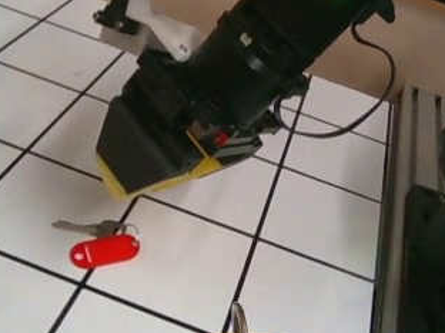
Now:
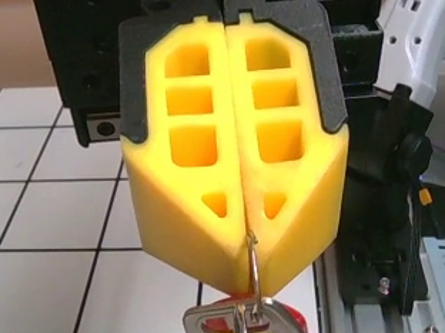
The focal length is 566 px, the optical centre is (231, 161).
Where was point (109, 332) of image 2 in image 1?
[127, 289]
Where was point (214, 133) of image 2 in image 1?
out of view
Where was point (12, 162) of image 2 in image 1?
[71, 68]
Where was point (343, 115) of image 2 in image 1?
moved
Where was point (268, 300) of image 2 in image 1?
moved
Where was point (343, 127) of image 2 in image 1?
moved
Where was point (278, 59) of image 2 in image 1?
out of view
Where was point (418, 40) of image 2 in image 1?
out of view
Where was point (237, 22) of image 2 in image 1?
out of view
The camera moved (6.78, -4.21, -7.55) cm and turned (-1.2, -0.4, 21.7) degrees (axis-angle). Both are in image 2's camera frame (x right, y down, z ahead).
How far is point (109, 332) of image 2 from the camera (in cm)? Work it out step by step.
In image 1: (127, 289)
Lens distortion: small
Without the rotation = (127, 289) rotated by (1.2, 0.4, -21.7) degrees = (184, 305)
Shift in x = 184 - 109 = 75 px
Pixels from centre = 184 - 231 = -47 px
Depth = (focal length * move right - pixels from centre * move ahead) / shift = (566 * 6.78 - (-47) * (-7.55)) / 75 = (3837.48 - 354.85) / 75 = 3482.63 / 75 = 46.4 cm
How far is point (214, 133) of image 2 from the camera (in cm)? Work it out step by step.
In image 1: out of view, so can't triangulate
Depth ≈ 12.5 cm
